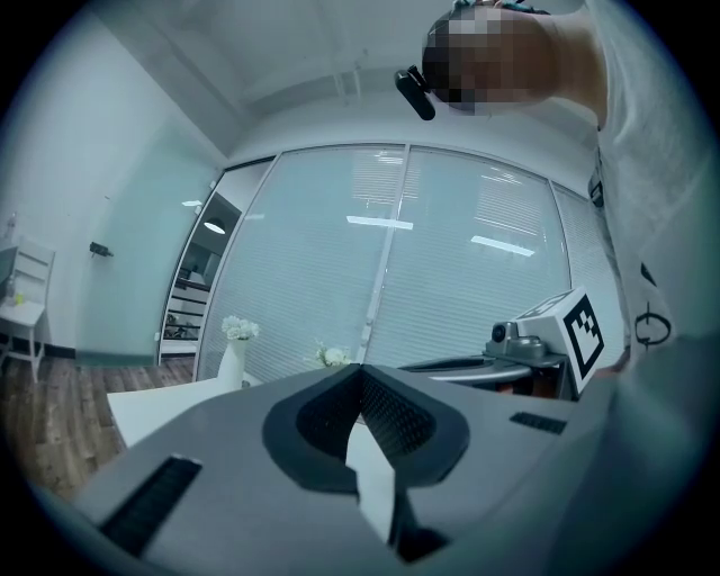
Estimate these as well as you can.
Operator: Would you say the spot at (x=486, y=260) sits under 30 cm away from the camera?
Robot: No.
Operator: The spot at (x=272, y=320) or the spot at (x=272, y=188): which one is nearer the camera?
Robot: The spot at (x=272, y=320).
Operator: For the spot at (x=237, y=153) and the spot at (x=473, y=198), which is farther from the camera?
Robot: The spot at (x=237, y=153).
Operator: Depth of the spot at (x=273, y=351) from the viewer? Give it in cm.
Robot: 81.7 cm.
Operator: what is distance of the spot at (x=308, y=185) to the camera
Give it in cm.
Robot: 106.7 cm.
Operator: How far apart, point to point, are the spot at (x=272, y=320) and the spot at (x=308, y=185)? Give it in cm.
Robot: 93.0 cm.
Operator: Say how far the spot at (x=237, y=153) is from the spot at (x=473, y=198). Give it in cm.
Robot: 249.2 cm.
